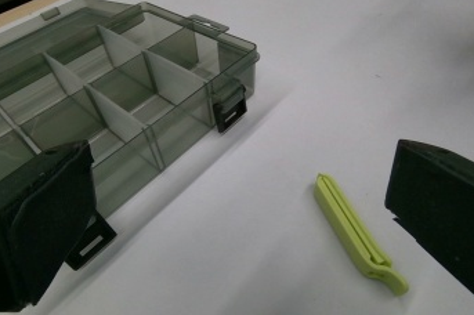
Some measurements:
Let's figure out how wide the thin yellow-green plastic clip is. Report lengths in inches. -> 0.5 inches.
